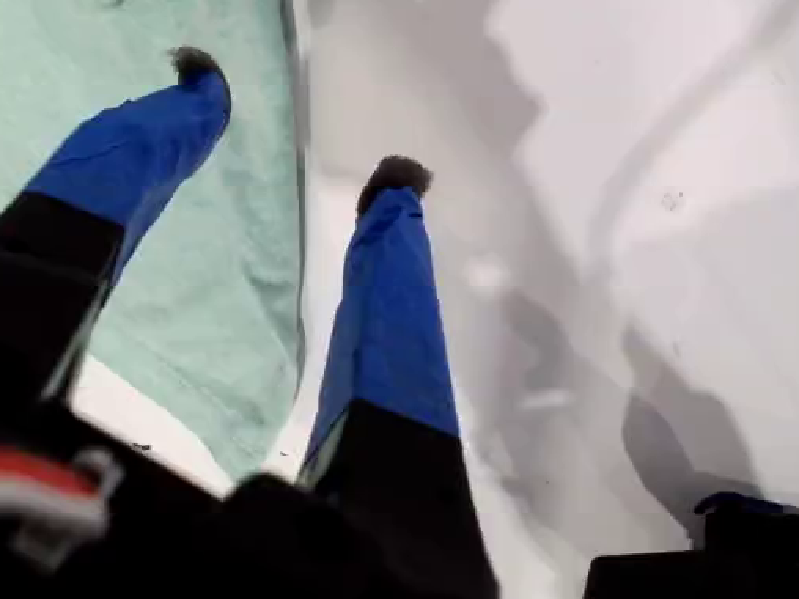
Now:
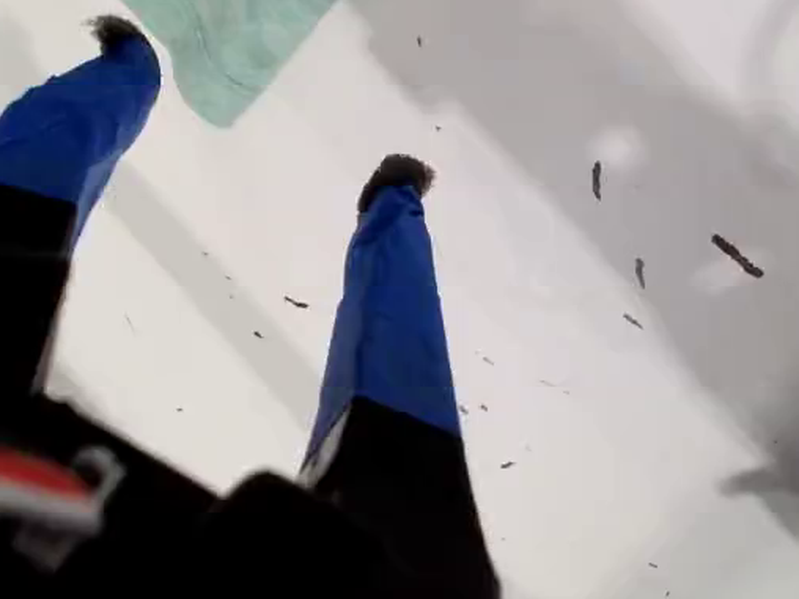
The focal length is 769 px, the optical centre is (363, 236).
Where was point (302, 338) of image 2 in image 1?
[145, 446]
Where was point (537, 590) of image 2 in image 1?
out of view
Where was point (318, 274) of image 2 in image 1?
[139, 382]
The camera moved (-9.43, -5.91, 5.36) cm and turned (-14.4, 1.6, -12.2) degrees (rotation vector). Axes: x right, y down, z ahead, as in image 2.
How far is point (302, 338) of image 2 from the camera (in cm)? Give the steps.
In image 1: (145, 446)
Lens distortion: small
Without the rotation = (145, 446) rotated by (14.4, -1.6, 12.2) degrees = (110, 199)
Parallax in x = 110 - 302 = -192 px
Pixels from centre = 110 - 363 = -253 px
Depth = (focal length * move right - pixels from centre * move ahead) / parallax = (769 * (-9.43) - (-253) * 5.36) / (-192) = (-7251.67 - (-1356.08)) / (-192) = -5895.59 / (-192) = 30.7 cm
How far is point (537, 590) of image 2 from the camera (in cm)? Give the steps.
In image 1: out of view, so can't triangulate
Depth: about 30.5 cm
